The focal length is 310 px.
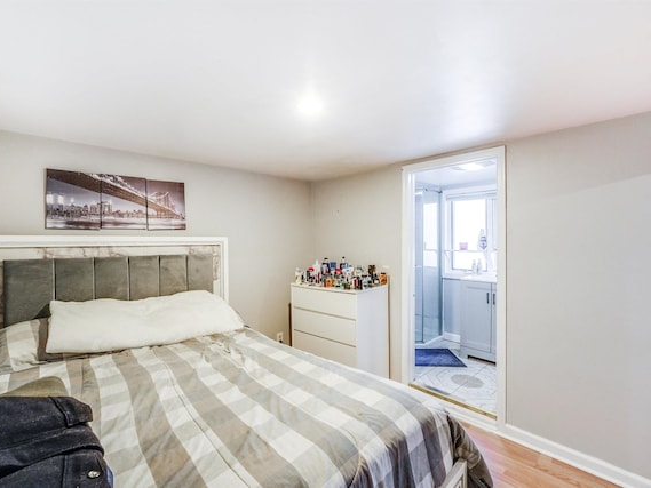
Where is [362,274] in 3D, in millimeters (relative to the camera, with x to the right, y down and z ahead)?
(368, 312, 3095)

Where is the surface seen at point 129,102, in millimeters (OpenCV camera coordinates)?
(-1049, -760, 1633)

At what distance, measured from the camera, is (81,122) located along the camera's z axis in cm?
189

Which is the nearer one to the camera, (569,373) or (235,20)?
(235,20)

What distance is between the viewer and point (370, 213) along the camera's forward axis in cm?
324

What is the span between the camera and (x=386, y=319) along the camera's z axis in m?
3.06

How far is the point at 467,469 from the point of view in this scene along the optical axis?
1.50m

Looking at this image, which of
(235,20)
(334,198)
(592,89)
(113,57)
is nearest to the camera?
(235,20)

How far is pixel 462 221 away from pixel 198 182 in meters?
3.53

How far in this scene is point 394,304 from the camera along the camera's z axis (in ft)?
10.0

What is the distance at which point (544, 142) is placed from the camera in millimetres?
2159

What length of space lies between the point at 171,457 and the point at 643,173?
273 centimetres

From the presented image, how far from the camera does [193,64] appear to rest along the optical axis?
129 centimetres

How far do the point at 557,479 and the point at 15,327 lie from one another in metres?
3.40

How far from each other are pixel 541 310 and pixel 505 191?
890 millimetres

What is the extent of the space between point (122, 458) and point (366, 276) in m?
2.42

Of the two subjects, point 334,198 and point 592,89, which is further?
point 334,198

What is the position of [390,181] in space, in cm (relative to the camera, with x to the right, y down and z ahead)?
(65, -62, 305)

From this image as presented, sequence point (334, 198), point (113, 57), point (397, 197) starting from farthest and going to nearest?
point (334, 198), point (397, 197), point (113, 57)

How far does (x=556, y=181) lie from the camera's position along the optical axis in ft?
6.91

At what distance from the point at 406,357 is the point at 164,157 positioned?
291 centimetres

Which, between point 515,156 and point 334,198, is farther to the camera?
point 334,198

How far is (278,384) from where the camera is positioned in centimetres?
151
